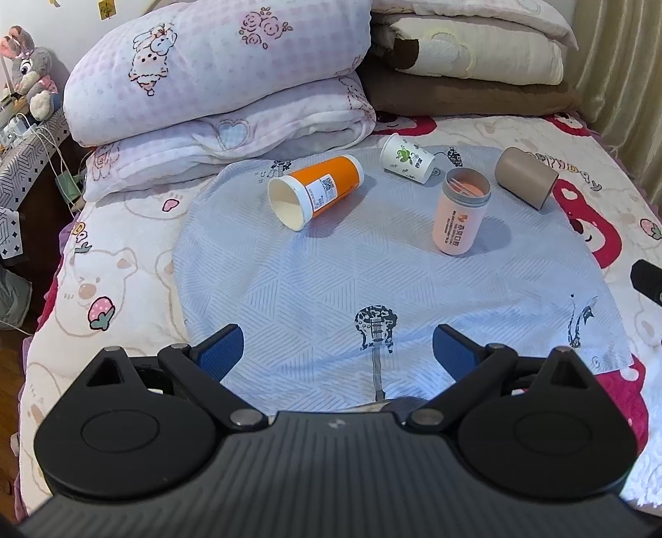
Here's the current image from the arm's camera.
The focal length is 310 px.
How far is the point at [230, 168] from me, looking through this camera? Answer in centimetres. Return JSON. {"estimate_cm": 55.8}
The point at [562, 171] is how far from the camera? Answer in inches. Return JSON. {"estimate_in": 21.9}
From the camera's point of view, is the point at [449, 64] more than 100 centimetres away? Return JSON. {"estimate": false}
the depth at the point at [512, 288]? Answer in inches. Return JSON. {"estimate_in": 14.7}
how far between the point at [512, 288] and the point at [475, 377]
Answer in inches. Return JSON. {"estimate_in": 14.3}
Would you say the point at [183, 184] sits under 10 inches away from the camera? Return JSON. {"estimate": false}
